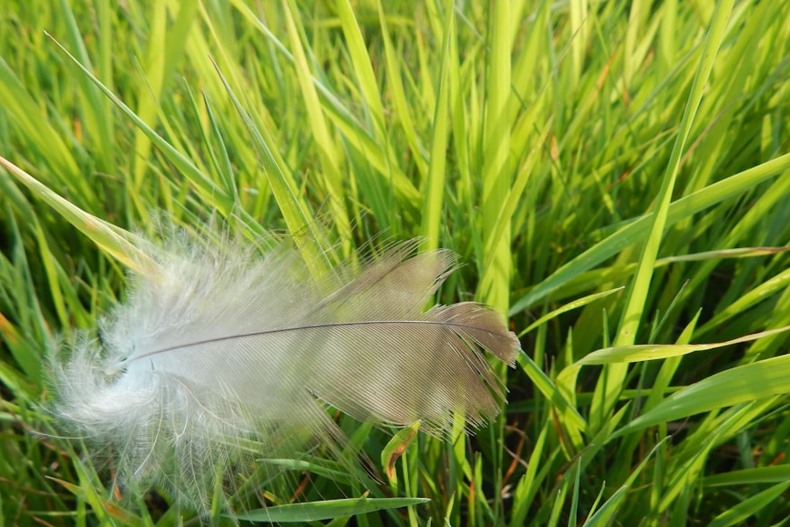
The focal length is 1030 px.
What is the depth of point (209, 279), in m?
0.161
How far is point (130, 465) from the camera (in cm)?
15.5
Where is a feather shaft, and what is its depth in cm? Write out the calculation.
Location: (271, 360)
Edge pixels: (59, 389), (504, 327)
Span in the image = √((504 − 59)² + (389 − 327)²) = 449 px
True span ≈ 6.5 cm
Distance from the camera = focal length × true span / span in the image = 1030 × 6.5 / 449 = 14.9 cm
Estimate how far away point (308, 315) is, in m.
0.147
